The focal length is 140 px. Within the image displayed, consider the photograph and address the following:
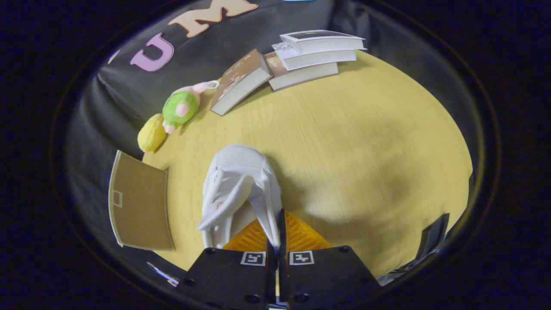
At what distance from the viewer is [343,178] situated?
0.162 meters

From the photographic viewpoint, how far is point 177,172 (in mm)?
300

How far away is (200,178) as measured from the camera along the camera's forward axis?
0.852 feet

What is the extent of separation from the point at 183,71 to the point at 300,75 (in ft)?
2.390

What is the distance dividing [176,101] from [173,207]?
339 mm

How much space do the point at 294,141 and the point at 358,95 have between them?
6.36 inches

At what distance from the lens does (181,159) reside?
0.318m

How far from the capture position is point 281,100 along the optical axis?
264 mm

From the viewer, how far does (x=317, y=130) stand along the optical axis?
204 millimetres

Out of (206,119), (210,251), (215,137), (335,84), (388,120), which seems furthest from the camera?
(206,119)

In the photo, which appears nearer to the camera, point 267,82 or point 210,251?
point 210,251

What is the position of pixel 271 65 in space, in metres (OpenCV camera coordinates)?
(-0.018, -0.276, 0.282)

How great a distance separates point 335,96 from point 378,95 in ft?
0.291

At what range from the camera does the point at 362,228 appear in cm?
12.6

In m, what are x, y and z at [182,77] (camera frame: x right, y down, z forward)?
(-0.556, -0.547, 0.525)

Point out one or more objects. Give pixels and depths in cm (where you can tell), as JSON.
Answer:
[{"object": "pale yellow wooden table", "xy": [344, 129], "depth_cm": 18.8}, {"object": "flat brown cardboard lid", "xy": [137, 202]}, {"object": "counter", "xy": [366, 150], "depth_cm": 16.4}]

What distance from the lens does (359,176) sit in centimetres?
15.5
